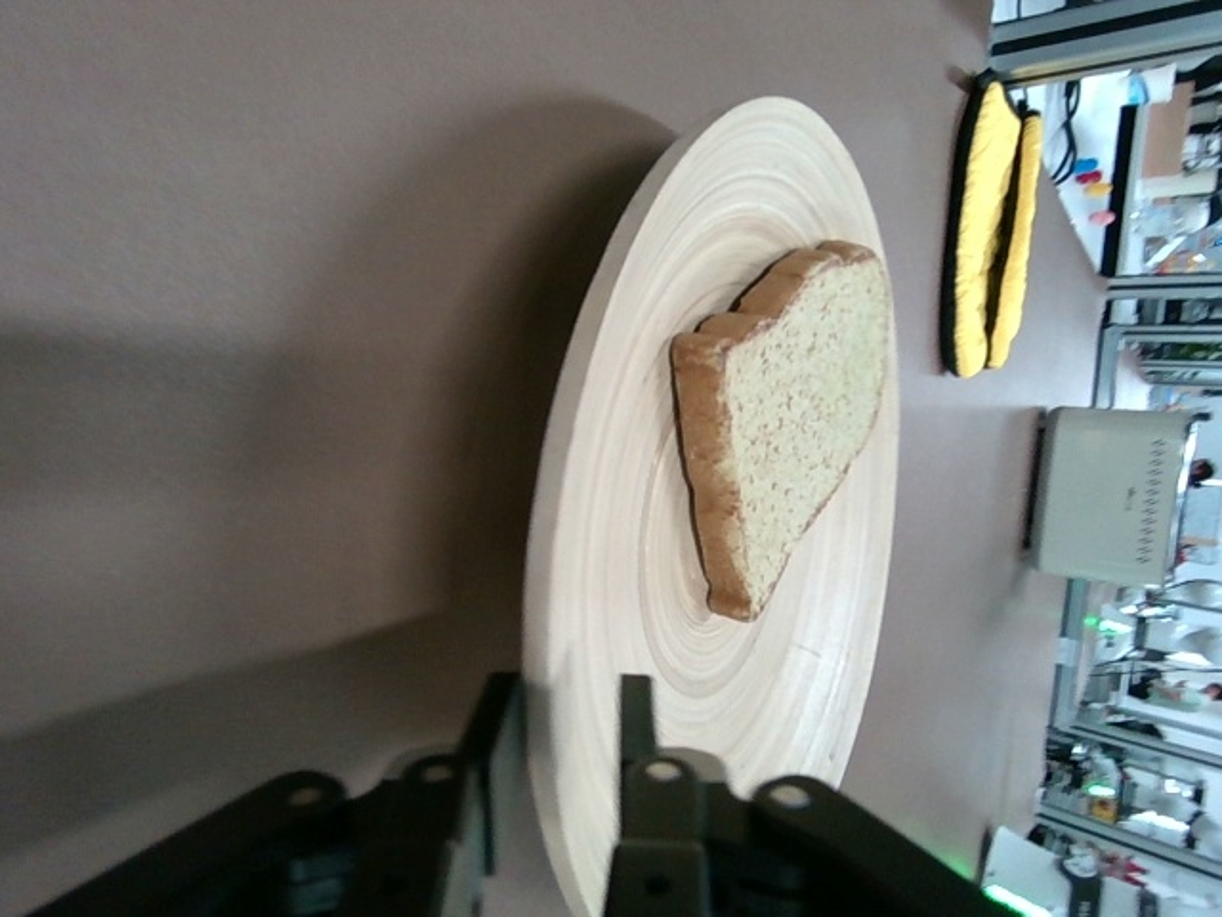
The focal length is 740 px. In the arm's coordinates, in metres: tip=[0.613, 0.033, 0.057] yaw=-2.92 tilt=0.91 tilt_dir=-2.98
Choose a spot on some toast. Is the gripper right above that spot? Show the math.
Toast: at (791, 428)
Where the gripper would land: (566, 744)
Gap right in the picture ~ 0.142 m
Gap up in the picture ~ 0.059 m
Picture right, in the arm's axes = (cos(yaw), sin(yaw)) = (cos(-2.92), sin(-2.92)) = (-0.976, -0.220)
Picture up, in the arm's axes = (-sin(yaw), cos(yaw)) = (0.220, -0.976)
Move = gap right * picture right + gap up * picture up = 0.142 * (-0.976, -0.220) + 0.059 * (0.220, -0.976) = (-0.126, -0.089) m
Target = tip + move = (0.613, 0.033) + (-0.126, -0.089) = (0.487, -0.056) m
Length of the move = sqrt((-0.126)**2 + (-0.089)**2) = 0.154 m
Lined up (within 0.02 m)? 0.154 >= 0.02, so no
